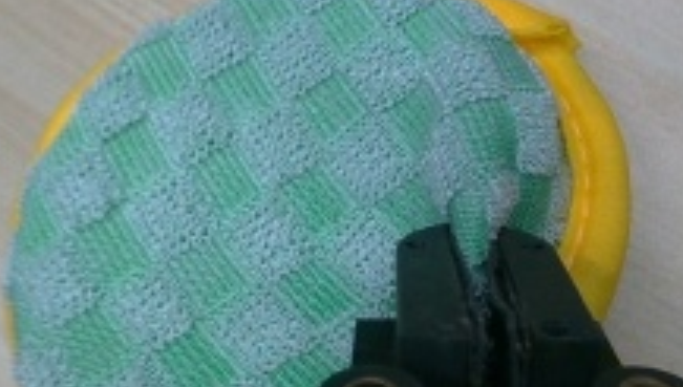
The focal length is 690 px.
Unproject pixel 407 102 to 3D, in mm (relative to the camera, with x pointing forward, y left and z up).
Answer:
(95, -9, 12)

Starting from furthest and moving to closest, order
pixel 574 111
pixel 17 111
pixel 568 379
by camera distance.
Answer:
1. pixel 17 111
2. pixel 574 111
3. pixel 568 379

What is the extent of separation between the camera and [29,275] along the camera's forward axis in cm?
10.1

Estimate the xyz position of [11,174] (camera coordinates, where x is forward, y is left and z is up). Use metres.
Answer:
(0.162, 0.074, 0.004)

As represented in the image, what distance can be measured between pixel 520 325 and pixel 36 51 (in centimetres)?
14.1

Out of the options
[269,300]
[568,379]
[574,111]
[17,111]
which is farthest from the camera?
[17,111]

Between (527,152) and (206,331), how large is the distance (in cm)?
5.0

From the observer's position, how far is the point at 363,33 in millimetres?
100

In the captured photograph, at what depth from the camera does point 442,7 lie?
100mm

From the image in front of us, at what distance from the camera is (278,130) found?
9.7 cm

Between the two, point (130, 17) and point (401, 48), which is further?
point (130, 17)

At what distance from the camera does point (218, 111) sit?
0.327 feet

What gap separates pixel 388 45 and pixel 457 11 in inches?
0.46

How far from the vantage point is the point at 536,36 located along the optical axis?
0.128 meters

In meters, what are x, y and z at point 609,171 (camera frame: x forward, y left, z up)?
(0.116, -0.047, 0.004)

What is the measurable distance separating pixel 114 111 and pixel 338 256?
40mm

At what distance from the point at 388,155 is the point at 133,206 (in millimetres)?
36

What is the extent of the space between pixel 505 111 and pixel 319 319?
3.8 cm

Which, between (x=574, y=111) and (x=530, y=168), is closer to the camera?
(x=530, y=168)

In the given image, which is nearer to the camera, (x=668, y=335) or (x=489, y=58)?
(x=489, y=58)

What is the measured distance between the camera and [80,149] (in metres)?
0.103

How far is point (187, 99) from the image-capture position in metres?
0.101

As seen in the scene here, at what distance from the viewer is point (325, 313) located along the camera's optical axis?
0.290 ft
